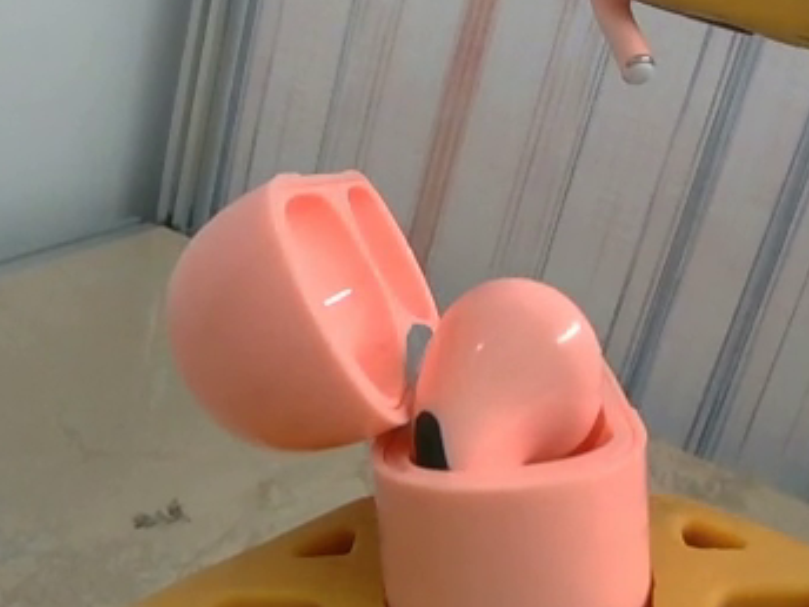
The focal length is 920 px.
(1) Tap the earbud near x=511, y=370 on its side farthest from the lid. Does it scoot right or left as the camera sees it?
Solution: left
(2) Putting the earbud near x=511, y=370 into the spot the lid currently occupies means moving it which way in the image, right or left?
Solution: left
